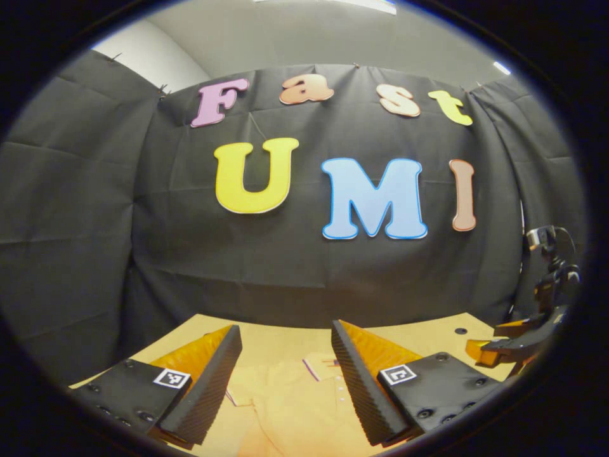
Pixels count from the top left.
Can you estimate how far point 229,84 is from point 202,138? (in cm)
around 44.8 centimeters
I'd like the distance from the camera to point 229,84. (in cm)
around 81.6 centimeters
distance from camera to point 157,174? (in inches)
around 31.9 inches
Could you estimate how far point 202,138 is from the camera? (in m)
around 0.798 meters
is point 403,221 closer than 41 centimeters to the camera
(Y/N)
N
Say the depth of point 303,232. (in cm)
around 70.7 centimeters
